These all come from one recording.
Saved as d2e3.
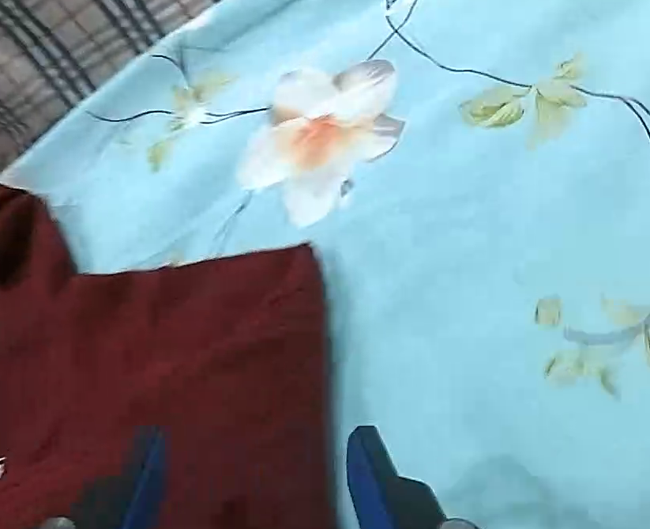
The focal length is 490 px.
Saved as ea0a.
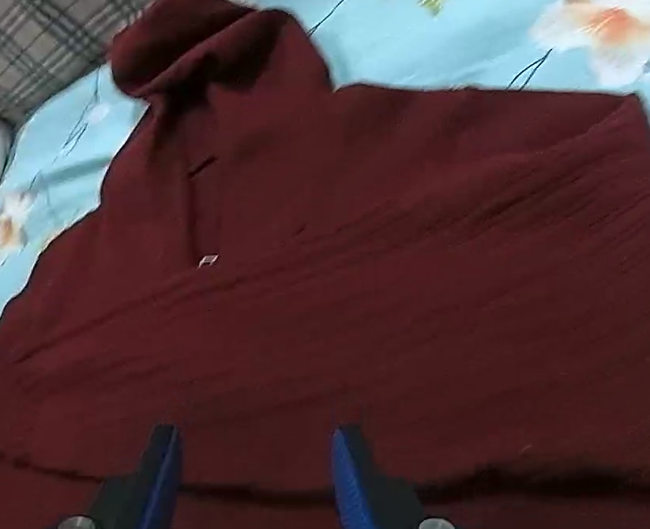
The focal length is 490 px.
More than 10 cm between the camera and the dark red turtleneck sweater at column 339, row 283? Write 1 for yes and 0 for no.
1
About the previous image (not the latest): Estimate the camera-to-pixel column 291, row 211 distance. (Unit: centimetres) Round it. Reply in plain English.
26 cm or so.
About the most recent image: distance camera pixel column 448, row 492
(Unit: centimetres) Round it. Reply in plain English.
Depth: 15 cm.
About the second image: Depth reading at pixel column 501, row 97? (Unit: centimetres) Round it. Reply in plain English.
24 cm.
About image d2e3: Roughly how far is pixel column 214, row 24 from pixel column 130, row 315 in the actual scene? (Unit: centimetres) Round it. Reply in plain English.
I'd say 25 cm.
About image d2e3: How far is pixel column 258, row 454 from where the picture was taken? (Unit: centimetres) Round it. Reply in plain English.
It's about 17 cm away.
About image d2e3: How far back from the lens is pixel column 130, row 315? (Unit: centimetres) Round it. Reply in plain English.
That's 24 cm.
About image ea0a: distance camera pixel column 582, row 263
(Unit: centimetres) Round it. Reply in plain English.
The depth is 17 cm.
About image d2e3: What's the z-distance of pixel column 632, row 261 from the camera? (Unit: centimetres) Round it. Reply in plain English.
Its depth is about 16 cm.
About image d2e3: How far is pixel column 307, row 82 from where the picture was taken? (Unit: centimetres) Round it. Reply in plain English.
Around 30 cm.
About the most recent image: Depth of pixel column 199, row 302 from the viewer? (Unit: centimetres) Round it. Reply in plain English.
About 26 cm from the camera.
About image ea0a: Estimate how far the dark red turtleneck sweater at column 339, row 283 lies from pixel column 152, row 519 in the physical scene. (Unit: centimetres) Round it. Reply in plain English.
16 cm
